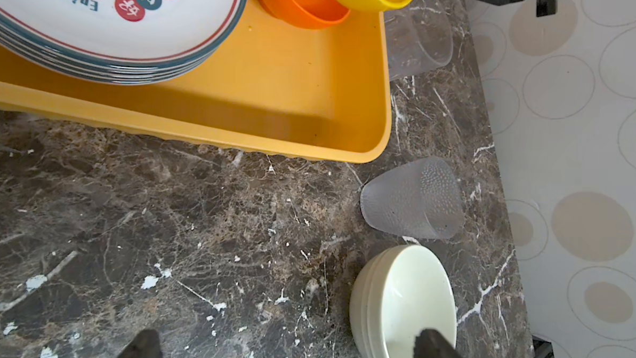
**I'd like the real length of the frosted cup @ <411, 204>, please. In mm, please.**
97 millimeters

